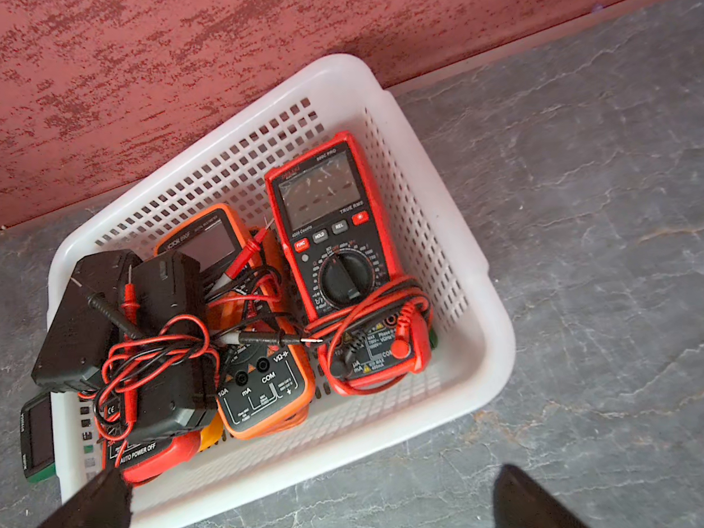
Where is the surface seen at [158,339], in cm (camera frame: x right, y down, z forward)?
(-12.4, 4.5, 22.6)

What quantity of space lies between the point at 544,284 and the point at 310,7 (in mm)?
293

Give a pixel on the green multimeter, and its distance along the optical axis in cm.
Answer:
(37, 435), 38.9 cm

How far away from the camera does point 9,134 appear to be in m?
0.403

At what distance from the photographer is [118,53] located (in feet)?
1.109

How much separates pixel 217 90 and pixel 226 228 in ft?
0.581

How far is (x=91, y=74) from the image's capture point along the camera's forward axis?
35.2cm

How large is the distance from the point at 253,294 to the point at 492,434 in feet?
0.676

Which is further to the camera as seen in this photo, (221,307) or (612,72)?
(612,72)

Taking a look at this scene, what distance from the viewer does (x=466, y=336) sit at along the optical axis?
0.837 feet

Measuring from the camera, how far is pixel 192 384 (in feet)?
0.741

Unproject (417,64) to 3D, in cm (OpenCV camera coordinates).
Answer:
(6.5, -19.5, 41.5)

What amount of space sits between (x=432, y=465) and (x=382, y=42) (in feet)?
1.181

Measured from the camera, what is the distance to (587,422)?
288 mm

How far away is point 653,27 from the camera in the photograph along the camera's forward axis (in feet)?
1.150

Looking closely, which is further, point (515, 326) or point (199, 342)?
point (515, 326)

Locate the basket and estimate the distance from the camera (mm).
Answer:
(488, 294), 227 mm

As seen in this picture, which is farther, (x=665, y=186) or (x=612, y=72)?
(x=612, y=72)

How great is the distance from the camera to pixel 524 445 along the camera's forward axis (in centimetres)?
29.3
